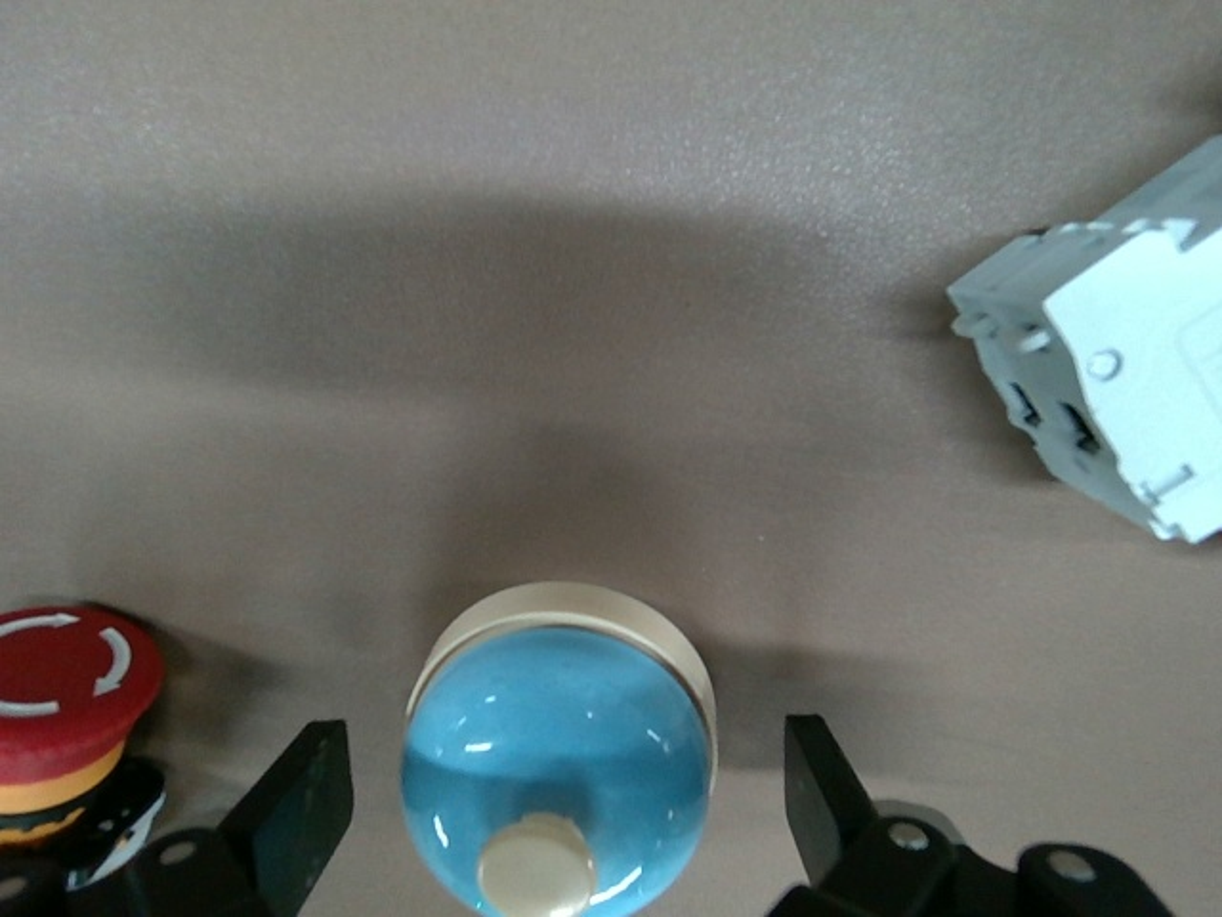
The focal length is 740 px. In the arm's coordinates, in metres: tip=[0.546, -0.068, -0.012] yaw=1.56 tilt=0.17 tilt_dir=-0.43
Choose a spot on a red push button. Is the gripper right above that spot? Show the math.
Red push button: at (83, 669)
Where the gripper would land: (566, 730)
Gap right in the image ≈ -0.090 m
Gap up in the image ≈ 0.026 m
Image right, in the arm's axes = (cos(yaw), sin(yaw)) = (cos(1.56), sin(1.56)) = (0.011, 1.000)
Image up, in the arm's axes = (-sin(yaw), cos(yaw)) = (-1.000, 0.011)
Move = gap right × image right + gap up × image up = -0.090 × (0.011, 1.000) + 0.026 × (-1.000, 0.011) = (-0.027, -0.090) m
New position = tip + move = (0.546, -0.068) + (-0.027, -0.090) = (0.519, -0.158) m
Length of the move = √((-0.027)² + (-0.090)²) = 0.094 m
Lined up (within 0.02 m)? 0.094 ≥ 0.02, so no
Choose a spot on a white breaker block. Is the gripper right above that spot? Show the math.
White breaker block: at (1093, 319)
Where the gripper would land: (566, 730)
Gap right in the image ≈ 0.077 m
Gap up in the image ≈ 0.093 m
Image right, in the arm's axes = (cos(yaw), sin(yaw)) = (cos(1.56), sin(1.56)) = (0.011, 1.000)
Image up, in the arm's axes = (-sin(yaw), cos(yaw)) = (-1.000, 0.011)
Move = gap right × image right + gap up × image up = 0.077 × (0.011, 1.000) + 0.093 × (-1.000, 0.011) = (-0.092, 0.078) m
New position = tip + move = (0.546, -0.068) + (-0.092, 0.078) = (0.454, 0.010) m
Length of the move = √((-0.092)² + 0.078²) = 0.121 m
Lined up (within 0.02 m)? 0.121 ≥ 0.02, so no
